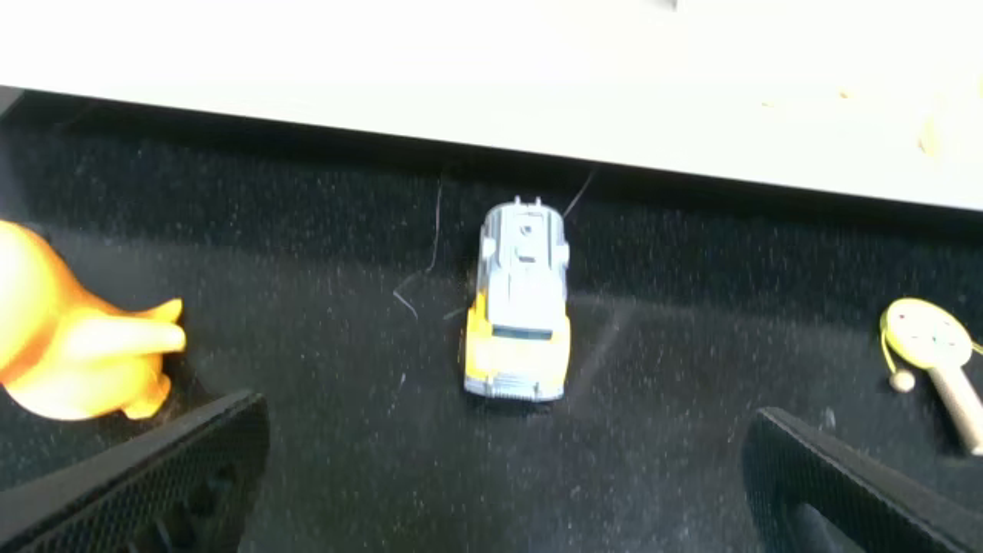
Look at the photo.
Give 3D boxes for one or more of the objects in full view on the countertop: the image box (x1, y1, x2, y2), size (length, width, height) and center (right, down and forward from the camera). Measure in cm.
1. yellow toy car: [464, 198, 570, 401]; [9.7, 5.3, 7.1]; [1.2, 2.0, 28.9] cm

